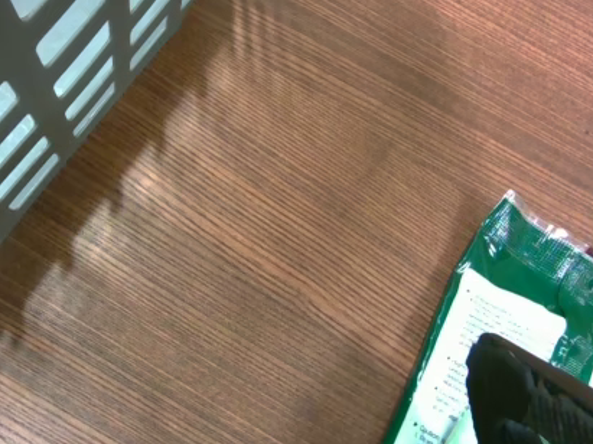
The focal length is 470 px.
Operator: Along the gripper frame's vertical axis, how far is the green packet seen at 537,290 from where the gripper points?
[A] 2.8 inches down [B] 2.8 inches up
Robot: [A]
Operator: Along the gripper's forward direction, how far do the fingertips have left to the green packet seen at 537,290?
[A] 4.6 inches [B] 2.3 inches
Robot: [A]
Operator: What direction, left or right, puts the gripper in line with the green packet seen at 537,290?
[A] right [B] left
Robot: [A]
